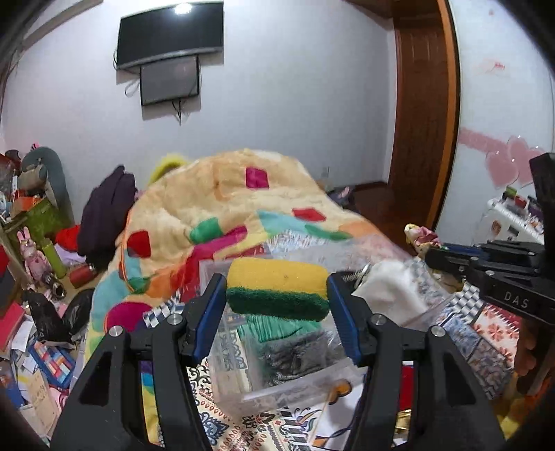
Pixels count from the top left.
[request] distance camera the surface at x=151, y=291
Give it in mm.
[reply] The surface at x=151, y=291 sits about 397 millimeters away.
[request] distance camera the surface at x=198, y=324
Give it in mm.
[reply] The surface at x=198, y=324 sits about 75 millimeters away.
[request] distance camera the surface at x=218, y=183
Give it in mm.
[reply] The surface at x=218, y=183 sits about 695 millimeters away.
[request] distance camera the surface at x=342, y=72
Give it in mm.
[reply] The surface at x=342, y=72 sits about 1458 millimeters away.
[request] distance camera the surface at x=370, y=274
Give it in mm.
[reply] The surface at x=370, y=274 sits about 169 millimeters away.
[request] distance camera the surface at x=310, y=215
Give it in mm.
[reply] The surface at x=310, y=215 sits about 635 millimeters away.
